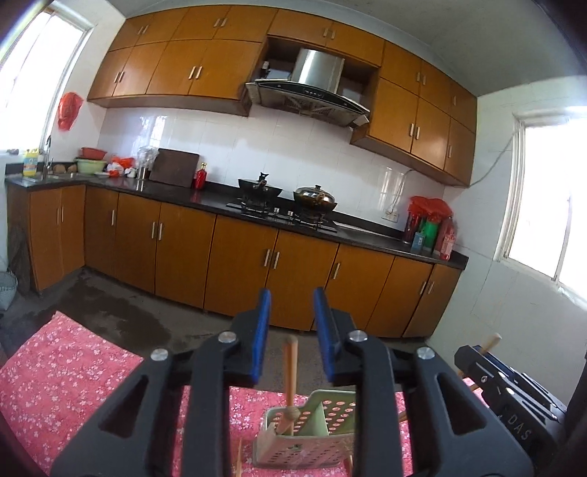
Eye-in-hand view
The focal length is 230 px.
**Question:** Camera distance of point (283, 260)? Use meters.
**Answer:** 1.34

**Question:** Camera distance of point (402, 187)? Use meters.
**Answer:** 1.86

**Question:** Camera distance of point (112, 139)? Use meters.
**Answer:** 1.55

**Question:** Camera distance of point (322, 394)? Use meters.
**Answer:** 0.21

